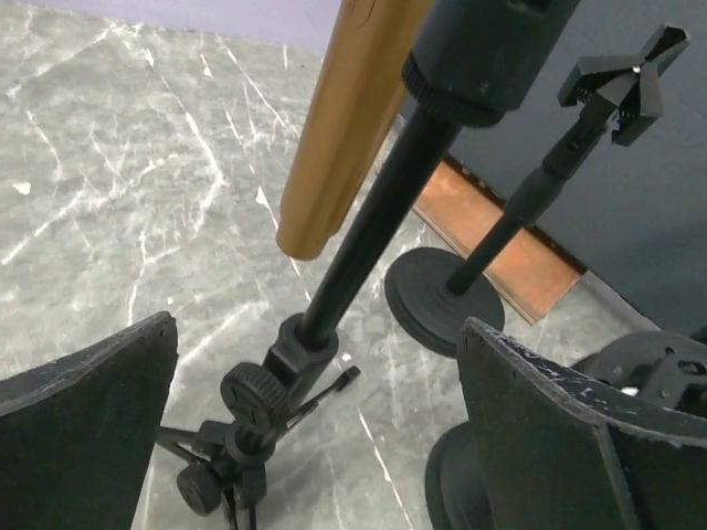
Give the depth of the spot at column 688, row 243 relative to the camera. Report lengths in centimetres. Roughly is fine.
Close to 45 centimetres.
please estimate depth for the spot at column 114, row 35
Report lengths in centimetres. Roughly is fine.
About 49 centimetres.
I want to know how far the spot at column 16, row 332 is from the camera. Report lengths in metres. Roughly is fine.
It's about 0.26 metres away.
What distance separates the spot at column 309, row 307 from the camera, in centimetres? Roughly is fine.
The spot at column 309, row 307 sits about 14 centimetres away.
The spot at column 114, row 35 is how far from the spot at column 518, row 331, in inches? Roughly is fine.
20 inches
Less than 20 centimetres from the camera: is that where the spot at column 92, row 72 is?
No.
